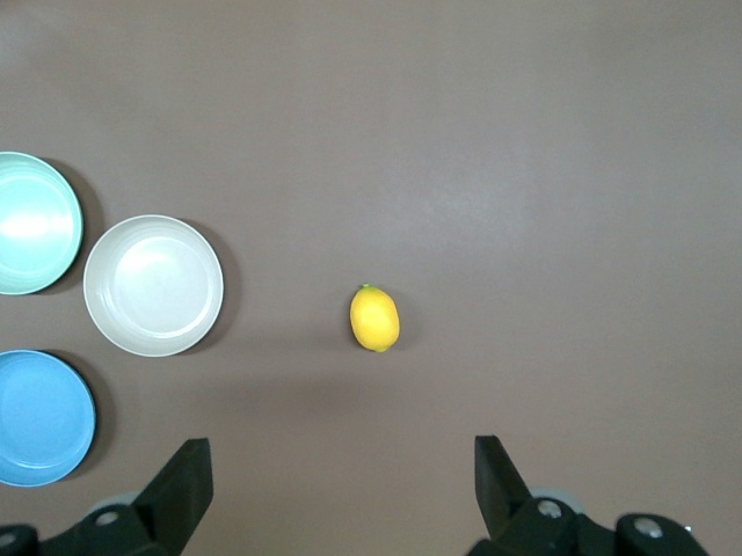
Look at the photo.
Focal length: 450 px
the lemon at (375,319) ahead of fingertips along the tool axis (centimetres):
40.9
L/R offset from the jaws to the lemon at (375,319) (centimetres):
1.6 to the right
